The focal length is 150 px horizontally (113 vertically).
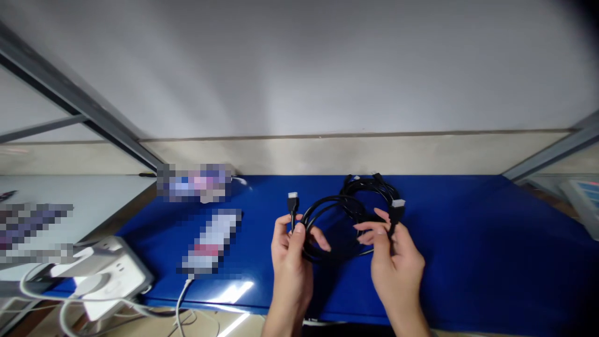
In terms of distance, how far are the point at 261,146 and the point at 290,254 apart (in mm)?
347

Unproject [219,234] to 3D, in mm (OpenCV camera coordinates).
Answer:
(-198, 214, 364)

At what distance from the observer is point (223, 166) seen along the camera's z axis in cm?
46.5

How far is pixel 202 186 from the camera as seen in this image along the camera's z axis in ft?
1.402

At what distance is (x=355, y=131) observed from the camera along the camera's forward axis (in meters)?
0.378

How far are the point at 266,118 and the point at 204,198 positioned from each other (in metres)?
0.352

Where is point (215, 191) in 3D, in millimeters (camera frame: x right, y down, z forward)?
(-255, 91, 450)

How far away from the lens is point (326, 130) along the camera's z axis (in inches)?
14.80

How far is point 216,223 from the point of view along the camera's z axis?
0.363 meters

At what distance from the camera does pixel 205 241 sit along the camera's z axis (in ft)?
1.159

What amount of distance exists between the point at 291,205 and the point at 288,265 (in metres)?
0.100

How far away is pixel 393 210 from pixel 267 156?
36.4 centimetres

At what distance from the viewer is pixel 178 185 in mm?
397

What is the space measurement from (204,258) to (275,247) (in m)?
0.182

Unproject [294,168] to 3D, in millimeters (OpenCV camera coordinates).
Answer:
(-16, -1, 496)

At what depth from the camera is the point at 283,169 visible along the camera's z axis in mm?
501

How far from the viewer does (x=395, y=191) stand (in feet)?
1.177

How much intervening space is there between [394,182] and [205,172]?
0.588 meters
